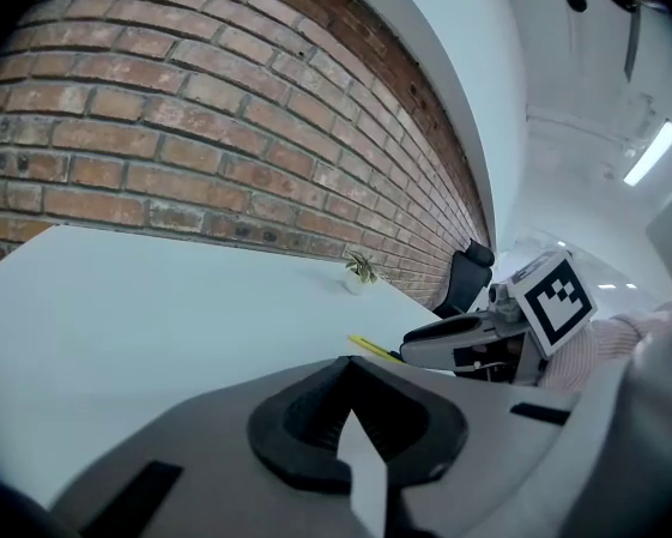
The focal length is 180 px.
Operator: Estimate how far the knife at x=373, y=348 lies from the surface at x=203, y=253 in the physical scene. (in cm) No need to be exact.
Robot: 32 centimetres
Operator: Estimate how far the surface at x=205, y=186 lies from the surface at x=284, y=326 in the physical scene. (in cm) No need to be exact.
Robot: 29 centimetres
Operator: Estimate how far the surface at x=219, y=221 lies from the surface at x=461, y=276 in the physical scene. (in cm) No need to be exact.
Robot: 152 centimetres
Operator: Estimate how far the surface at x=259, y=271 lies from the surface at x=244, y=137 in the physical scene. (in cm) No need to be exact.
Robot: 25 centimetres
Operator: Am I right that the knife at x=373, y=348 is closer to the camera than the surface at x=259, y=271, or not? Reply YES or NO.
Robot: YES
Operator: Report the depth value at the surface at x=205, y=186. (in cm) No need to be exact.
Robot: 28 centimetres
